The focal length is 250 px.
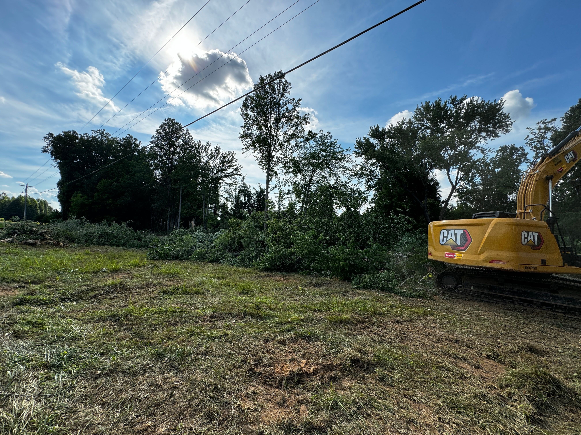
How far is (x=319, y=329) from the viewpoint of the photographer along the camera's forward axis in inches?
131

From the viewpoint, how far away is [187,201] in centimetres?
3122

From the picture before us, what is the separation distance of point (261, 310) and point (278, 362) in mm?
1545

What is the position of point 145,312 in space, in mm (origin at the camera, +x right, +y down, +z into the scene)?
(-2162, 1419, 3771)

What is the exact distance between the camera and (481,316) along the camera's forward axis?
14.4 feet

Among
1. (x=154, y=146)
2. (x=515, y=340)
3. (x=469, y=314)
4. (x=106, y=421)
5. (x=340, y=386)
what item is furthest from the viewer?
(x=154, y=146)

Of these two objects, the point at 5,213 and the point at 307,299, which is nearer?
the point at 307,299

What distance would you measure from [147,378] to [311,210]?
9.48 metres

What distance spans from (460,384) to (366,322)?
1.62m

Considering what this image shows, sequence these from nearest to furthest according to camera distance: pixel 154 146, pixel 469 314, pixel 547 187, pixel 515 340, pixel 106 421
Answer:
pixel 106 421 < pixel 515 340 < pixel 469 314 < pixel 547 187 < pixel 154 146

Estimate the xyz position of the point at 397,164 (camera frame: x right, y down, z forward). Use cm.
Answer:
(911, -448, 2152)

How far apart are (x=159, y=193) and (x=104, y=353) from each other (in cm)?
3288

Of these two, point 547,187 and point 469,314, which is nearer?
point 469,314

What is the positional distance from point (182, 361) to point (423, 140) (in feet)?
72.9

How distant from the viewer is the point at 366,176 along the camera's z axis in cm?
2423

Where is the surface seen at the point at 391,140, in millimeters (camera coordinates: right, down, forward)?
(9672, -7342, 24281)

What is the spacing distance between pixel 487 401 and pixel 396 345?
1.02 meters

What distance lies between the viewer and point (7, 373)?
2.06 meters

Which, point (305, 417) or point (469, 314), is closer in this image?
point (305, 417)

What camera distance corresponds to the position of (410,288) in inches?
244

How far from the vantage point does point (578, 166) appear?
15.9 m

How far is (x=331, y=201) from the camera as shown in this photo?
36.1 feet

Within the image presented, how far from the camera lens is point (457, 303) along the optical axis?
5.33m
